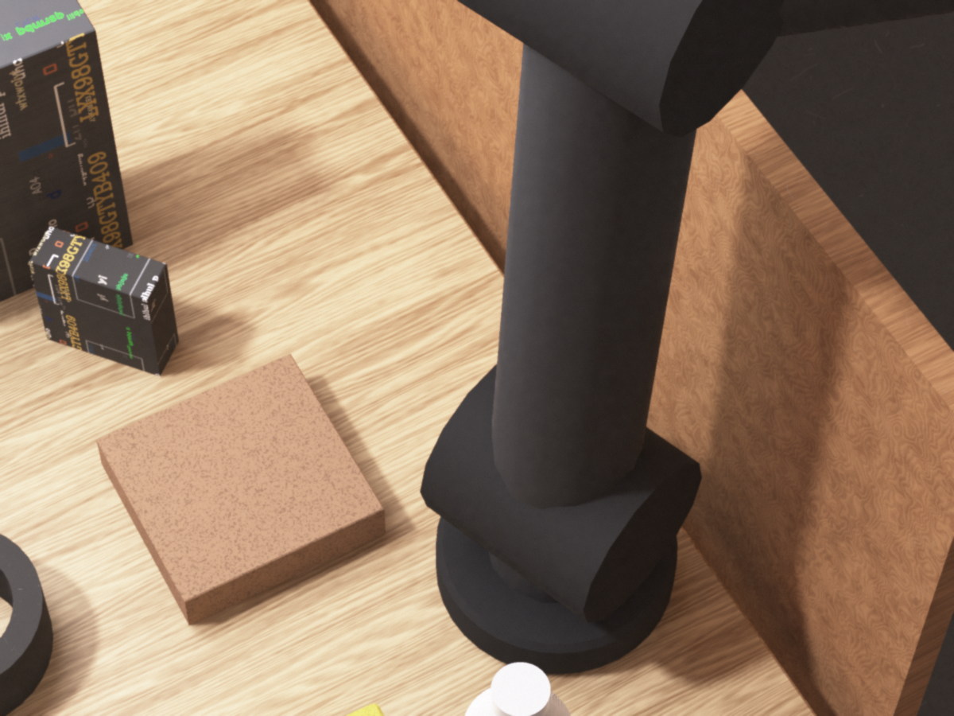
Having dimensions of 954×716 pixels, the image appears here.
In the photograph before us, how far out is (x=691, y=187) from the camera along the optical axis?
139.2 cm

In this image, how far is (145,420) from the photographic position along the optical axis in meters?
1.563

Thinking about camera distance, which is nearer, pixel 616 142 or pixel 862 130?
pixel 616 142

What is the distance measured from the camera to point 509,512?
141.9cm

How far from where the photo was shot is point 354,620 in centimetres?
152.6

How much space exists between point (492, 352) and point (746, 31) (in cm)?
54.6

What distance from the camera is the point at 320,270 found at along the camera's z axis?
166.2cm

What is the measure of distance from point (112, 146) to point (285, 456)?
0.218m

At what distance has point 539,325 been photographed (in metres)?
1.281

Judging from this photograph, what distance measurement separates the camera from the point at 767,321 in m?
1.378

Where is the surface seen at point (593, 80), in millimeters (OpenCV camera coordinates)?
(49, -118, 1103)

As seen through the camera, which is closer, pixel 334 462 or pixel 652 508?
pixel 652 508

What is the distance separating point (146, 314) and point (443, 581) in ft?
0.796

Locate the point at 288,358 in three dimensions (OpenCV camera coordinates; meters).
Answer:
(-0.115, 0.000, 1.588)

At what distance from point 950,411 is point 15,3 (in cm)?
60.7

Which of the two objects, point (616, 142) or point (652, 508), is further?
point (652, 508)

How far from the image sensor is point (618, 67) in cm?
107.8
